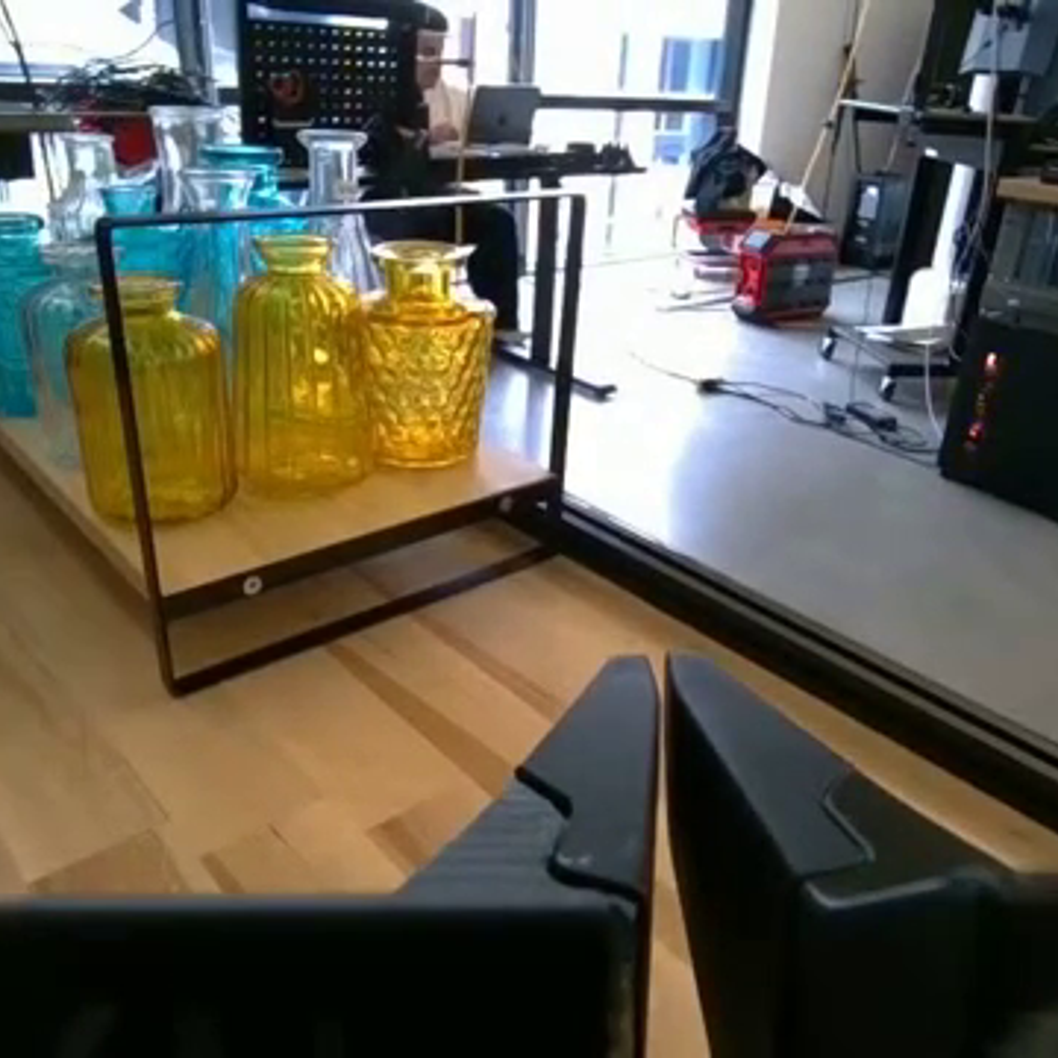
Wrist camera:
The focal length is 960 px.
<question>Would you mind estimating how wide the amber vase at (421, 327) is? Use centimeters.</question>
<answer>6.2 centimeters</answer>
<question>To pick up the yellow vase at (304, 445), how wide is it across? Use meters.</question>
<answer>0.051 meters</answer>
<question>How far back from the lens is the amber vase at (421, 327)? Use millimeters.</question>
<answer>446 millimeters</answer>
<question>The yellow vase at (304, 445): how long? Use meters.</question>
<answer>0.112 meters</answer>
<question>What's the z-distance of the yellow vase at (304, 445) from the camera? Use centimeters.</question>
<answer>43.0 centimeters</answer>
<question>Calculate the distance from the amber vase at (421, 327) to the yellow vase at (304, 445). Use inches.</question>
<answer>3.1 inches</answer>
